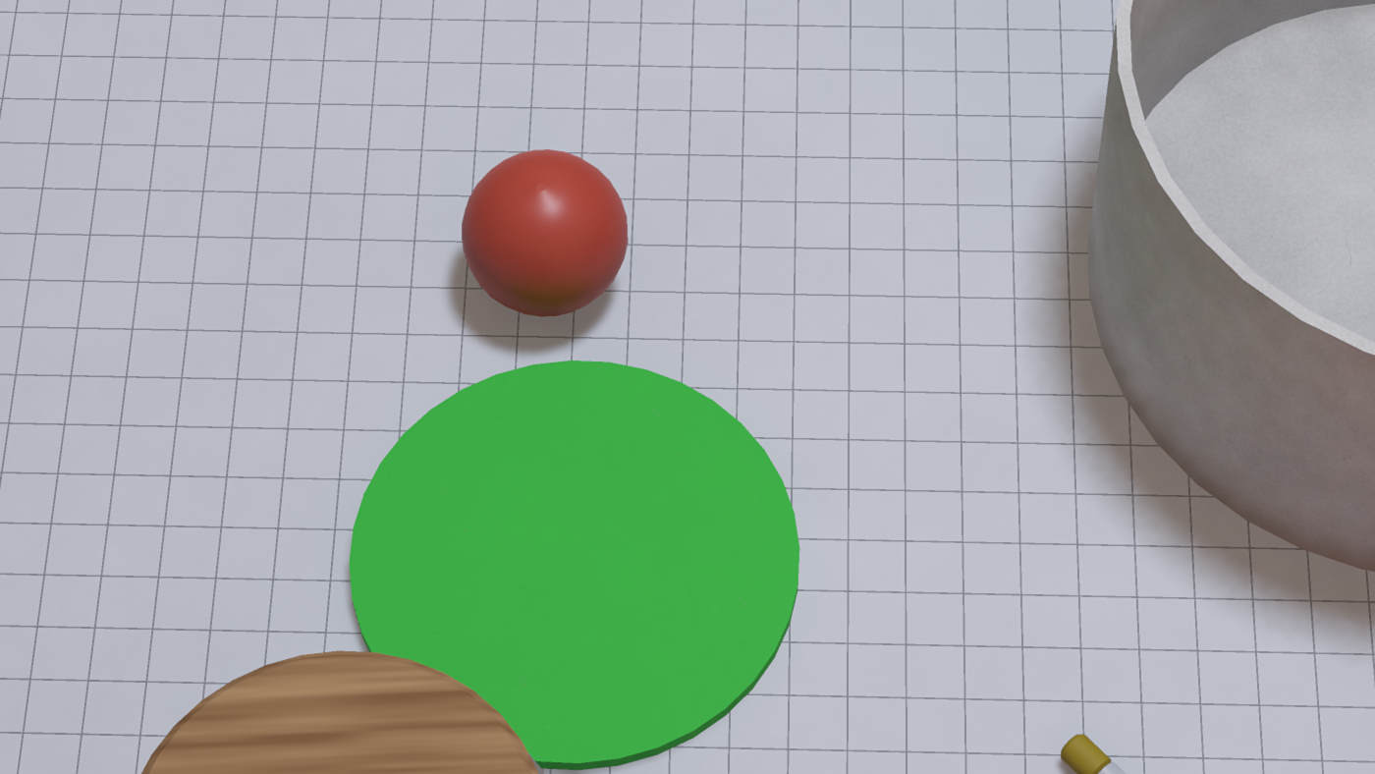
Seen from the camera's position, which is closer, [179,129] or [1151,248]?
[1151,248]

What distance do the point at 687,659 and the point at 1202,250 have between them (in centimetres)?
15.1

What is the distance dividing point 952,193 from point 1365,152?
103mm

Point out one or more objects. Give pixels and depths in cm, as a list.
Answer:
- ball (544, 233): 79.6 cm

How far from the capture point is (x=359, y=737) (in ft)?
2.098

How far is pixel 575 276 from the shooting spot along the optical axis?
31.55 inches

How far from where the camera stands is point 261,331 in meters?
0.827

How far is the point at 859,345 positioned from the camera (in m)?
0.823

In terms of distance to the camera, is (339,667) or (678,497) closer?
(339,667)

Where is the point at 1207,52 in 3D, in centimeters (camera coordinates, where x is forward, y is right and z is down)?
(85.6, 13.0, -8.4)

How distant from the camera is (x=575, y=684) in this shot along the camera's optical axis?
77.5 centimetres

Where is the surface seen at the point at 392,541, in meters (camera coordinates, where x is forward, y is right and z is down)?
(0.794, -0.069, 0.036)

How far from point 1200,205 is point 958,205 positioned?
0.194ft

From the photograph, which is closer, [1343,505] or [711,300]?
[1343,505]

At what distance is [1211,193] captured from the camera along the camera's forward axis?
0.839 metres

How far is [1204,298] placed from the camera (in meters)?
0.741

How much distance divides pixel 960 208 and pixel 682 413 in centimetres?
9.1

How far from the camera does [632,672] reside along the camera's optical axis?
30.57 inches
